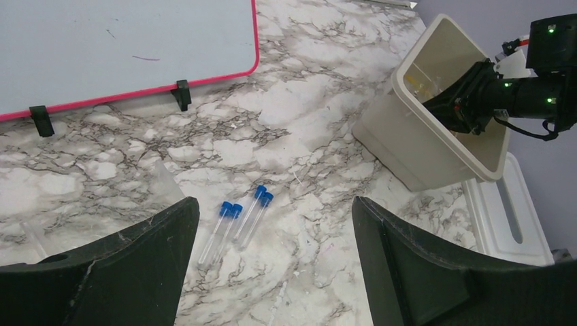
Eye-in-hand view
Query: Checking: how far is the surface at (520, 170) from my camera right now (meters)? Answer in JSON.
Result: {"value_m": 0.696}
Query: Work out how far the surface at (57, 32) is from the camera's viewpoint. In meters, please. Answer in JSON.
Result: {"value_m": 0.289}
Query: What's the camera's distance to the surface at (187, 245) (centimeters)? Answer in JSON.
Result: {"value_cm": 13.2}
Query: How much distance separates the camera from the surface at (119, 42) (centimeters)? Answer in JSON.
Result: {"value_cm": 32.3}
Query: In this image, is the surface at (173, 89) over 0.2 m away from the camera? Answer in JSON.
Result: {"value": true}
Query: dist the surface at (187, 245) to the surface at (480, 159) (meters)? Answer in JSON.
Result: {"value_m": 0.481}
